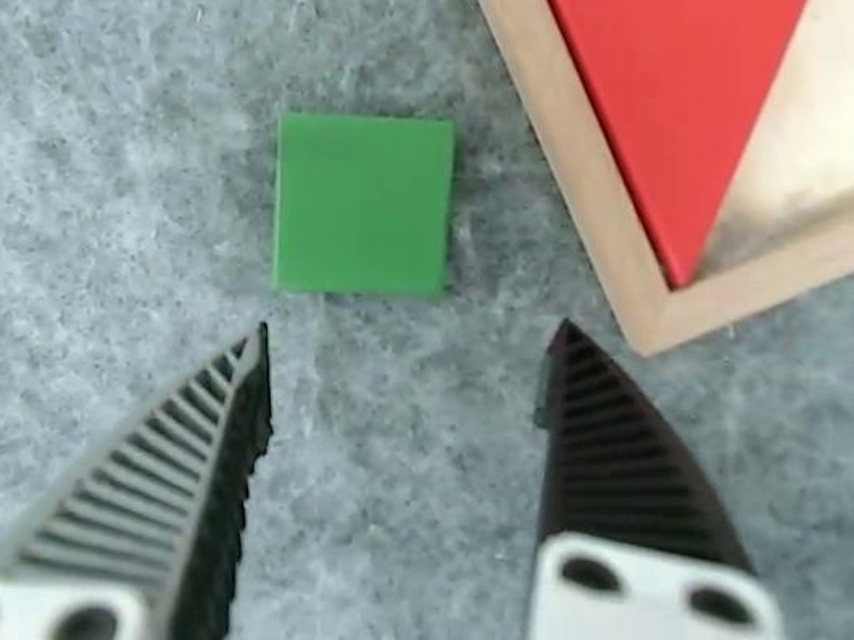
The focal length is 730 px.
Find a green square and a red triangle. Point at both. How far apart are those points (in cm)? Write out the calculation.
Green square: pixel (364, 203), depth ~ 13.5 cm
Red triangle: pixel (659, 28), depth ~ 13.0 cm
Gap in the image plane ~ 6.0 cm
Depth gap = 13.5 - 13.0 = 0.5 cm
Total distance = sqrt(gap in the image plane**2 + depth gap**2) = sqrt(6.0**2 + 0.5**2) = 6.0 cm
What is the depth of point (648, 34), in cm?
13.1
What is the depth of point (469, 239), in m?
0.144
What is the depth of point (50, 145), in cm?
14.4
